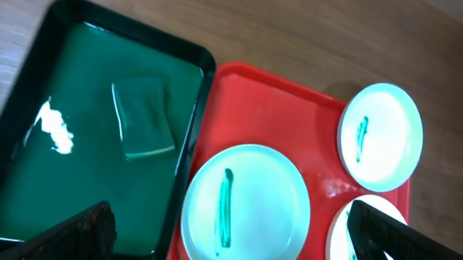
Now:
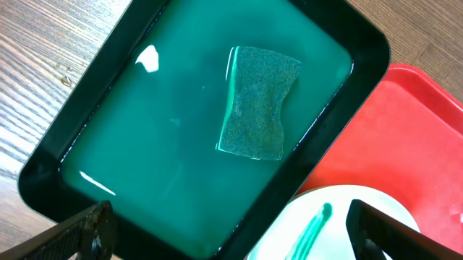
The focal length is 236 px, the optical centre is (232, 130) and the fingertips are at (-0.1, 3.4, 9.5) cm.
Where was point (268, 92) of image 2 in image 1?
[146, 103]
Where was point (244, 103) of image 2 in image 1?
[133, 116]
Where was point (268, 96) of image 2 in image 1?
[147, 105]
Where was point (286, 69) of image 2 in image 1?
[153, 85]
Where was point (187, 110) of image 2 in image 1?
[93, 138]
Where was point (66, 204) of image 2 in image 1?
out of view
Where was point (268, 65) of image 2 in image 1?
[138, 86]
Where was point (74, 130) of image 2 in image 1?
out of view
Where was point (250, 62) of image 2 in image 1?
[126, 88]
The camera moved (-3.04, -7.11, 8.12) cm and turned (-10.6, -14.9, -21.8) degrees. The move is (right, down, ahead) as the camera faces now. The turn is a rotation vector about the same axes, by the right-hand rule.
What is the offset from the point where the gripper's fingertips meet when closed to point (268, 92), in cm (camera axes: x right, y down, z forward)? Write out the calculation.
Same point in image 1: (146, 103)
Lens distortion: small
Without the rotation = (146, 103) rotated by (10.6, 14.9, 21.8) degrees = (231, 42)
Disparity in y = 42 - 92 = -50 px
Pixels from centre = 42 - 130 = -88 px
Depth = (focal length × move down - pixels from centre × move ahead) / disparity = (236 × (-7.11) - (-88) × 8.12) / (-50) = (-1677.96 - (-714.56)) / (-50) = -963.4 / (-50) = 19.3 cm
Right of the camera = (x - centre x) × depth / focal length = (268 - 232) × 19.3 / 236 = 2.9 cm
Down from the camera = (y - centre y) × depth / focal length = (92 - 130) × 19.3 / 236 = -3.1 cm
Offset = (right, down, depth) - fingertips = (2.9, -3.1, 19.3) - (-0.1, 3.4, 9.5) = (3.0, -6.5, 9.8) cm
Between the fingers? no
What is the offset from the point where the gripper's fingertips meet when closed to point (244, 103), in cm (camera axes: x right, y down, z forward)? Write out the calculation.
Same point in image 1: (133, 116)
Lens distortion: small
Without the rotation = (133, 116) rotated by (10.6, 14.9, 21.8) degrees = (216, 50)
Disparity in y = 50 - 103 = -53 px
Pixels from centre = 50 - 130 = -80 px
Depth = (focal length × move down - pixels from centre × move ahead) / disparity = (236 × (-7.11) - (-80) × 8.12) / (-53) = (-1677.96 - (-649.6)) / (-53) = -1028.36 / (-53) = 19.4 cm
Right of the camera = (x - centre x) × depth / focal length = (244 - 232) × 19.4 / 236 = 1.0 cm
Down from the camera = (y - centre y) × depth / focal length = (103 - 130) × 19.4 / 236 = -2.2 cm
Offset = (right, down, depth) - fingertips = (1.0, -2.2, 19.4) - (-0.1, 3.4, 9.5) = (1.1, -5.6, 9.9) cm
Between the fingers? no
